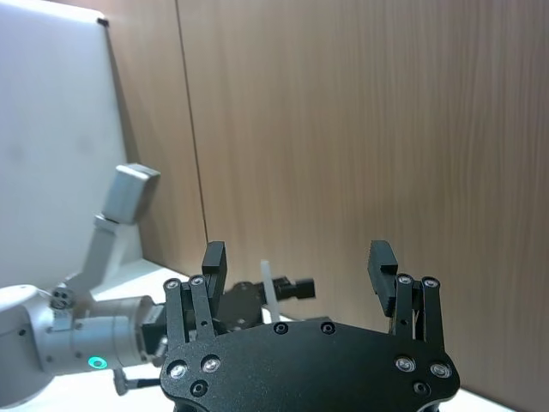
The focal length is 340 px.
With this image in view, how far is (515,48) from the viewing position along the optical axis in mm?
317

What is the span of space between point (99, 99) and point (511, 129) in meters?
0.940

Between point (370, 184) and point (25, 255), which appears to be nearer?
point (370, 184)

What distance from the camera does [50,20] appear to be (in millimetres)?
799

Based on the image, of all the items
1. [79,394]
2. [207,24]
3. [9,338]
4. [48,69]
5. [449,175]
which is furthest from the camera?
[48,69]

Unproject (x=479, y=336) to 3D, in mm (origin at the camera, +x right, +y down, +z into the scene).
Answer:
(236, 152, 386)

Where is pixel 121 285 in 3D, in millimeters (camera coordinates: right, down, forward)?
(-406, 209, 878)

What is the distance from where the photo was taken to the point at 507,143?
1.098 ft

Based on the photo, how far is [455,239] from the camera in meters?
0.386

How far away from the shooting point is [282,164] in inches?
21.80

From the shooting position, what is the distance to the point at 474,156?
0.357 m

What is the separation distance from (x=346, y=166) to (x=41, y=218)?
784 millimetres

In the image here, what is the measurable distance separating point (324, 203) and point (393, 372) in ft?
1.349

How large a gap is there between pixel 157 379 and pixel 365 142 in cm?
35.8

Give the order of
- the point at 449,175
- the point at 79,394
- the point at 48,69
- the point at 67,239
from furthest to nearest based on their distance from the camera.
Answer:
the point at 67,239, the point at 48,69, the point at 79,394, the point at 449,175

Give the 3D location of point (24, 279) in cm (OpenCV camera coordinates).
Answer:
(-62.4, 18.2, 82.6)

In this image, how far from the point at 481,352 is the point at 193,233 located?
0.613 m

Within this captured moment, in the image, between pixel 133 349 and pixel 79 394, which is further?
pixel 79 394

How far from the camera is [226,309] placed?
28.5 centimetres

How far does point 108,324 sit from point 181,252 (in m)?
0.615

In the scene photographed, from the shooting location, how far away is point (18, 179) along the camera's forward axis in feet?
2.591

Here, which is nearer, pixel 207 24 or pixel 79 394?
pixel 79 394

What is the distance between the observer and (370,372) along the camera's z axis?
4.06 inches
